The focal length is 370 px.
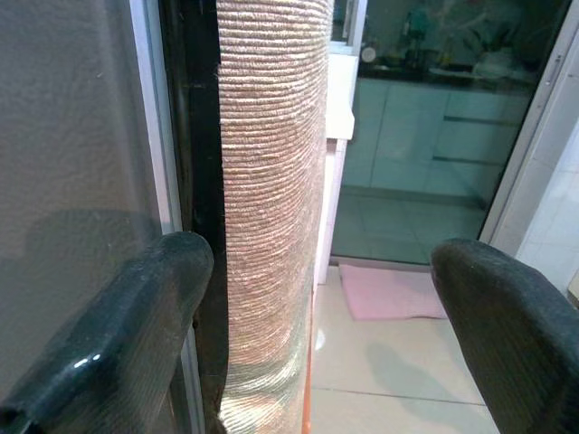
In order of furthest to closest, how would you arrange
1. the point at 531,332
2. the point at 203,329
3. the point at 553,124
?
1. the point at 553,124
2. the point at 203,329
3. the point at 531,332

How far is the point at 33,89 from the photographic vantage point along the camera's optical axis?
87mm

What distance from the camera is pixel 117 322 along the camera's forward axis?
2.37 inches

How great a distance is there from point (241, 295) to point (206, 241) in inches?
0.87

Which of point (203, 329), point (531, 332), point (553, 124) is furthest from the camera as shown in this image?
point (553, 124)

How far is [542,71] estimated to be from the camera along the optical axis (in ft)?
3.769

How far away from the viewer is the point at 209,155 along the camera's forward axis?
94mm

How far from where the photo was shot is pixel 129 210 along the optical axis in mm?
102

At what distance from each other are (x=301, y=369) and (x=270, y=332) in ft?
0.113

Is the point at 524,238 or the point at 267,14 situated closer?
the point at 267,14

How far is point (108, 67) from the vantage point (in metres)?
0.086

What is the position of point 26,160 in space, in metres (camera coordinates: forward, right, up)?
(0.094, -0.068, 0.015)

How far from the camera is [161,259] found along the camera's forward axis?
0.268 feet

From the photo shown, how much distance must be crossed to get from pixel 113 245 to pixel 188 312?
36mm

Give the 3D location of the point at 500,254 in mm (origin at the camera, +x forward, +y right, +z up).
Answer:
(82, 47, -8)

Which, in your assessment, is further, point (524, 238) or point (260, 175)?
point (524, 238)

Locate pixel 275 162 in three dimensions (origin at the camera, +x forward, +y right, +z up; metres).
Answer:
(0.099, -0.004, 0.015)

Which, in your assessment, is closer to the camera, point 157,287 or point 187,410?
point 157,287

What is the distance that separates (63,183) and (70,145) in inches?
0.44

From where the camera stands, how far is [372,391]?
1.004 meters

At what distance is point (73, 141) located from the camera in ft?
0.306

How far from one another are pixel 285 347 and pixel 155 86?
9.8 centimetres

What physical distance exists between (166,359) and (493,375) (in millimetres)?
67
